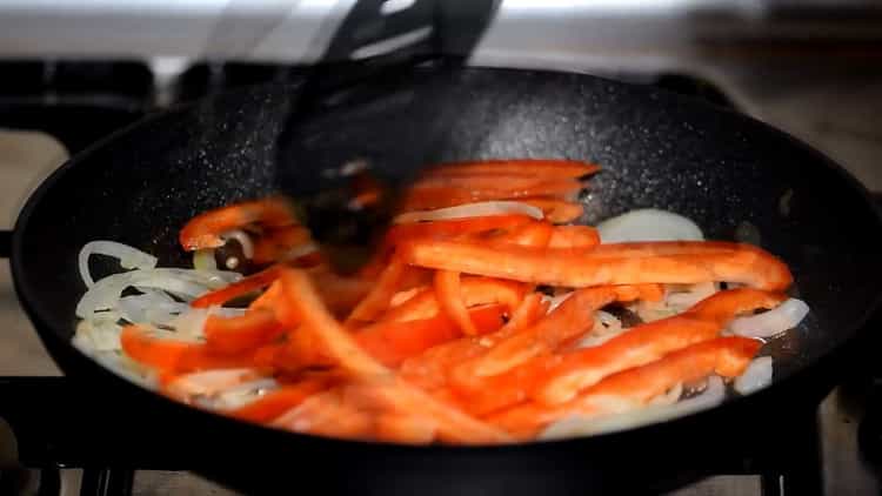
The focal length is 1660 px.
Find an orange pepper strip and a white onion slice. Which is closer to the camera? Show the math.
Orange pepper strip: pixel (607, 265), depth ≈ 47.7 cm
White onion slice: pixel (637, 414), depth ≈ 43.0 cm
Depths: 43.0 < 47.7
Closer to the camera: white onion slice
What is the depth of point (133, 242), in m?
0.515
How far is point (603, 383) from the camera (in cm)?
43.4
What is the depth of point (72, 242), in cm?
48.9
